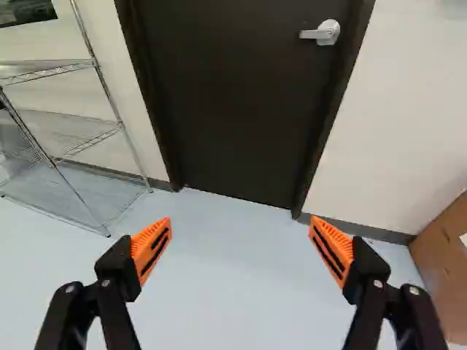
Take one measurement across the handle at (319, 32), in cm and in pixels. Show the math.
Physical span ≈ 14.2 cm
Edges: (300, 32), (339, 32)
Apparent span = 339 - 300 = 39 px
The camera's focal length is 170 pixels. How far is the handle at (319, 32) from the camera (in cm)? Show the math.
Depth = focal length · physical span / apparent span = 170 · 14.2 / 39 = 61.9 cm
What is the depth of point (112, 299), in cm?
9.4
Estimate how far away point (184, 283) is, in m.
0.877
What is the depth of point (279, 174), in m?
1.093
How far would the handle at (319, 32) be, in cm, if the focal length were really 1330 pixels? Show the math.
Depth = focal length · physical span / apparent span = 1330 · 14.2 / 39 = 484.3 cm
